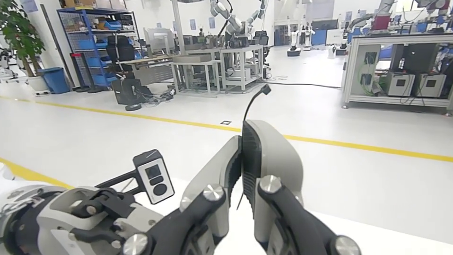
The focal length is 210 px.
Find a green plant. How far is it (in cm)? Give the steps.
Location: (13, 22)
Edges: (6, 40), (31, 23)
Size in pixels = sqrt((31 - 6)^2 + (40 - 23)^2) = 30 px
True size: about 55.8 cm
Depth = focal length * true size / size in pixels = 210 * 55.8 / 30 = 390.6 cm
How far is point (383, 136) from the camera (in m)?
2.170
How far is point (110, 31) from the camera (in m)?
4.482
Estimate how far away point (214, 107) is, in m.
3.345
